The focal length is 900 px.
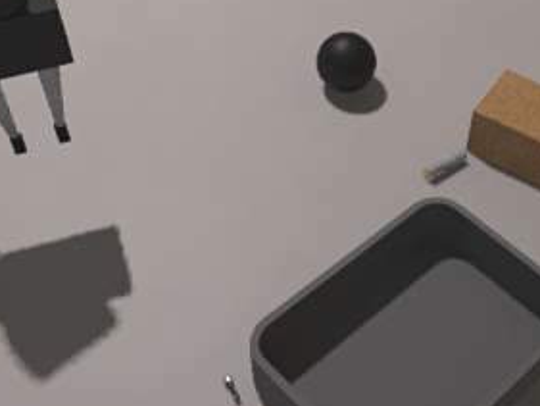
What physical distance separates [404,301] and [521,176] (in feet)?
0.665

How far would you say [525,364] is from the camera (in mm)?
712

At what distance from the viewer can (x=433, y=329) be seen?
2.617 feet

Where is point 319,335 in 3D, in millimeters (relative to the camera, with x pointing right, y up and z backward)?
(47, -118, -800)

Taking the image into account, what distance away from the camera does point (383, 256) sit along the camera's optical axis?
82.8 cm

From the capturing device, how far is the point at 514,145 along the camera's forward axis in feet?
2.908

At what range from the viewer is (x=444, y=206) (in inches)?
32.42

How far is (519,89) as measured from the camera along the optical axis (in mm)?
907

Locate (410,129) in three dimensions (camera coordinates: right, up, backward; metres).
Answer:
(0.154, 0.079, -0.958)

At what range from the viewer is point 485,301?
0.814 m

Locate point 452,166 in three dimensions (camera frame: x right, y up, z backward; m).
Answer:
(0.191, 0.037, -0.913)

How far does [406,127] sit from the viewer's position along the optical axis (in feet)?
3.151

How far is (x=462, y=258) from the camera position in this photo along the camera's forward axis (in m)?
0.845
